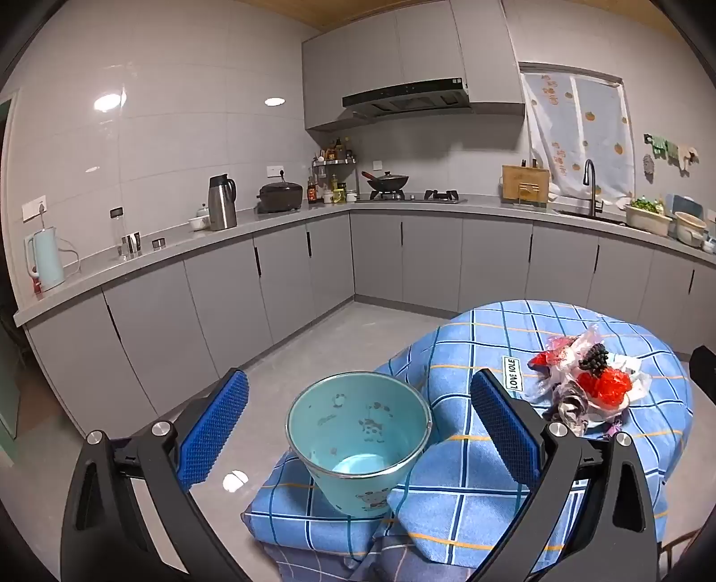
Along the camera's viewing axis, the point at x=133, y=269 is 0.8 m out.
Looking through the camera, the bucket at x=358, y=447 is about 0.5 m away.
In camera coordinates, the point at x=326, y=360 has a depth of 1.5 m.
